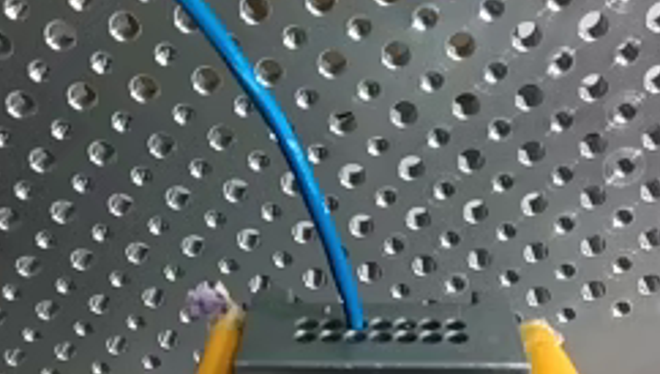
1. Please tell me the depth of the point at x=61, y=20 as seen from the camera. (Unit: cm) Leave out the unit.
25.3
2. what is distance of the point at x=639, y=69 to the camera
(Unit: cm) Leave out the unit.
25.3
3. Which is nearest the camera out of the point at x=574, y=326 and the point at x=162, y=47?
point at x=162, y=47
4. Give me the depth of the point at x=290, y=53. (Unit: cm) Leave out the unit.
25.5
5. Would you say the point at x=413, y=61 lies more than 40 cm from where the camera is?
nope
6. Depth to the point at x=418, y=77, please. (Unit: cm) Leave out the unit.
25.7
